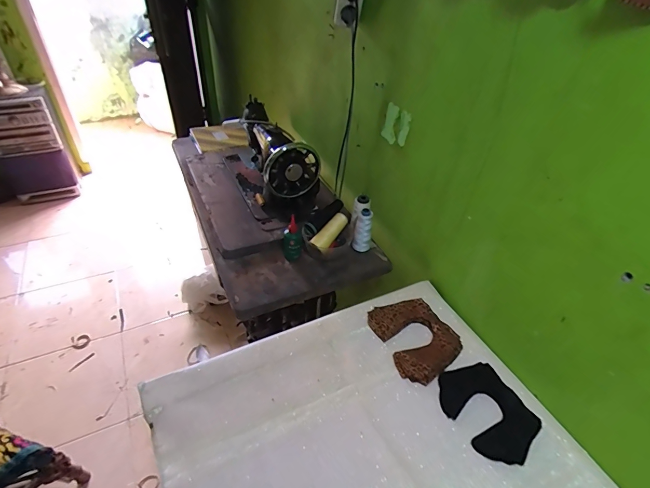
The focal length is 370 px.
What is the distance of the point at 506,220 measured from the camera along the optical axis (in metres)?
0.622

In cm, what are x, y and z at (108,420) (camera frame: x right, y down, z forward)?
(-73.9, 60.2, 125.3)

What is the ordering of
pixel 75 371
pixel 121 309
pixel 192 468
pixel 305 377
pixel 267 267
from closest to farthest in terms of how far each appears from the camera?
pixel 192 468, pixel 305 377, pixel 267 267, pixel 75 371, pixel 121 309

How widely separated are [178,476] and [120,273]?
1463mm

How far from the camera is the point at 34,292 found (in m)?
1.657

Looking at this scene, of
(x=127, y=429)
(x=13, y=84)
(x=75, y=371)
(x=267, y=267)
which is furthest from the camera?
(x=13, y=84)

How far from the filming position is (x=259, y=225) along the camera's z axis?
93.8 cm

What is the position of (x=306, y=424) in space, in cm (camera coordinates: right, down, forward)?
(-3.0, 29.1, 59.2)

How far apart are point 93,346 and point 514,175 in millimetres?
1581

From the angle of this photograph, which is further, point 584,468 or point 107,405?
point 107,405

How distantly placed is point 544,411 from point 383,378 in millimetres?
278

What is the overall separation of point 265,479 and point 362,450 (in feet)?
0.491

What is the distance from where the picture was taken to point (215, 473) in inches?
21.09

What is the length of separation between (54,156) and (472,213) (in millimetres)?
2224

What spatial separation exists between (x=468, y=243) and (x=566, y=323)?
8.45 inches

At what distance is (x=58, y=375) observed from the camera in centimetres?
135.4

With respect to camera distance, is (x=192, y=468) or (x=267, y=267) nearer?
(x=192, y=468)

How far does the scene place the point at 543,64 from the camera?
1.636ft

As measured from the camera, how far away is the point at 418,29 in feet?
2.259

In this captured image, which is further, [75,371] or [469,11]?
[75,371]

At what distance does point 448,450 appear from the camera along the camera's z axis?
0.570 metres

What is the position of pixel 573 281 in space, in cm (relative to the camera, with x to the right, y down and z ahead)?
(36.5, 5.5, 54.0)

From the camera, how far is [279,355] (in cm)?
68.0
